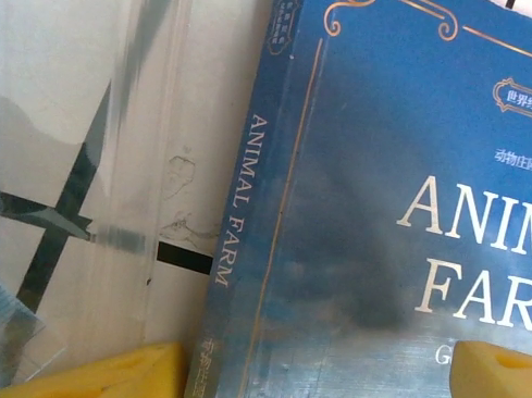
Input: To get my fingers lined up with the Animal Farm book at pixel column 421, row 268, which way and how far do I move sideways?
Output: I'd say 24 mm to the right.
